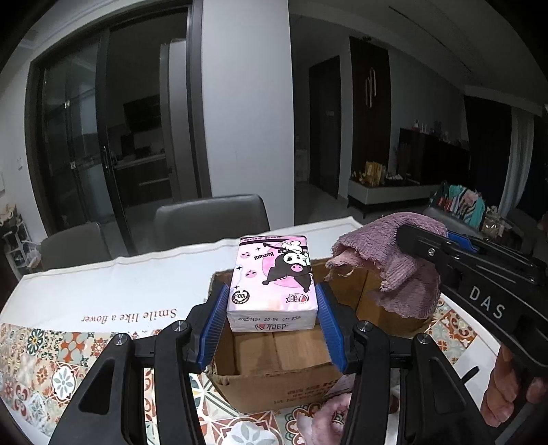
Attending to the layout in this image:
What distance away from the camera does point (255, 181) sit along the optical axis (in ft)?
4.58

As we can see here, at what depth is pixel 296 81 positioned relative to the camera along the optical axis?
2852 mm

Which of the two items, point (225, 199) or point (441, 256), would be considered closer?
point (441, 256)

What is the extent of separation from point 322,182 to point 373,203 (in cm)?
116.0

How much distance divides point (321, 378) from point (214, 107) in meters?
1.35

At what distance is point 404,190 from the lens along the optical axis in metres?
2.29

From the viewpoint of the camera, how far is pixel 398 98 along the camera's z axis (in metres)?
2.06

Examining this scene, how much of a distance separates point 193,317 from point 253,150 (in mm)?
1341

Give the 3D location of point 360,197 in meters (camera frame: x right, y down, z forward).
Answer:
(1.049, -0.415, 2.308)

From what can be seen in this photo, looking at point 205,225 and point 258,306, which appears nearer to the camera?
point 258,306

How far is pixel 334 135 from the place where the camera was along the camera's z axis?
2616 mm

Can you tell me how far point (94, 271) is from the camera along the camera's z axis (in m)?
0.47

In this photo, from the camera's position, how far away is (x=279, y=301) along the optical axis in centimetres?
11.0

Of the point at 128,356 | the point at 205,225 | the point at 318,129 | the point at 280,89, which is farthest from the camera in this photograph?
the point at 318,129

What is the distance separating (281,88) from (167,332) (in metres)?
1.44

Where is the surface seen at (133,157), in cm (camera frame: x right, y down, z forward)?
(-228.9, -125.7, 279.4)

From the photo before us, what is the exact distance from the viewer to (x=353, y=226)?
26.46 inches
